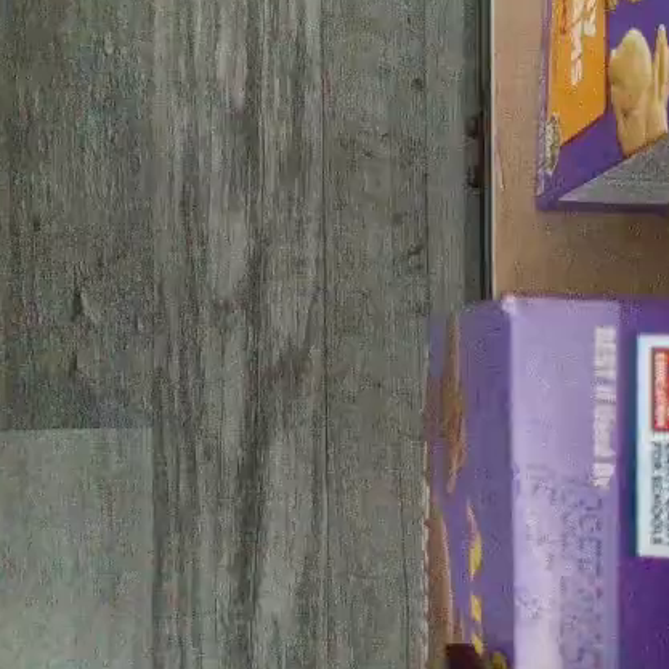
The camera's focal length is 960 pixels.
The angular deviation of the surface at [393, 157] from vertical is 90°.
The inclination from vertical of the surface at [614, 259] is 86°.
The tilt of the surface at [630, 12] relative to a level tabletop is 89°.
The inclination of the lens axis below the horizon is 86°.
